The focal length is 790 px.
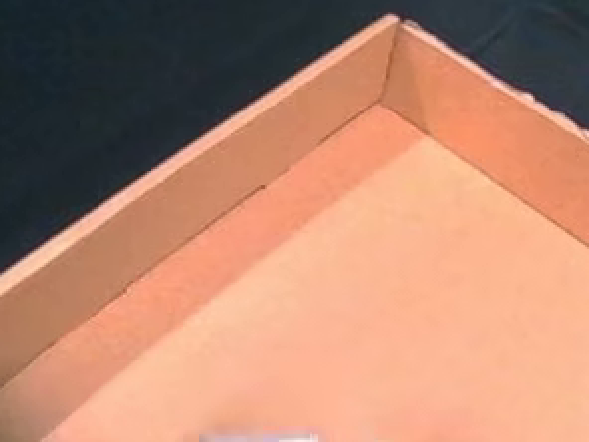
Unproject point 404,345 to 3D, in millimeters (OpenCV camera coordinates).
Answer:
(34, 39, 251)

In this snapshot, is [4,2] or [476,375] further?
[4,2]

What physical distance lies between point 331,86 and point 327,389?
0.105 meters

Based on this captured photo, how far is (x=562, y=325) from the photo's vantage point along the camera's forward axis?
26.3 cm

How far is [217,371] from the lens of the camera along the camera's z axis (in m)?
0.239

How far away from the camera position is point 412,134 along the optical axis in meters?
0.306

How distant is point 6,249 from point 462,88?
0.168m

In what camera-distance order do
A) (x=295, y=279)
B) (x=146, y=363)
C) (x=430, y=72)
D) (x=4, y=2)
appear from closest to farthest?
(x=146, y=363)
(x=295, y=279)
(x=430, y=72)
(x=4, y=2)

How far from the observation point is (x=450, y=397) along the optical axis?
9.57 inches

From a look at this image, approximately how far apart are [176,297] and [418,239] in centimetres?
8.6

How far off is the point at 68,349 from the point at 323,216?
0.324 feet

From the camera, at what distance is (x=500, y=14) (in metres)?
0.356

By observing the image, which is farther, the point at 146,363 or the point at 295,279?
the point at 295,279

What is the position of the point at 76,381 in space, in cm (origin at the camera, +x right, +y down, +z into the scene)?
(-6.6, 4.8, 23.1)

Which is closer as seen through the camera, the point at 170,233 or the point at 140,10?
the point at 170,233

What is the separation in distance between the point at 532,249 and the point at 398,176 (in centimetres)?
5.3

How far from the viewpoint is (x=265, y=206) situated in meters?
0.278

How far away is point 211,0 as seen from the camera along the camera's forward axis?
34.6 cm

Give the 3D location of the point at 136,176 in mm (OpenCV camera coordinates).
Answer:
(-58, -16, 284)

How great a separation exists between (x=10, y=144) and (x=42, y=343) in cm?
9.0

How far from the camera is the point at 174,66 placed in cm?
31.9

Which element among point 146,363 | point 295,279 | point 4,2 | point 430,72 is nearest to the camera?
point 146,363

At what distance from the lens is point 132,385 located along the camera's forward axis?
0.764ft
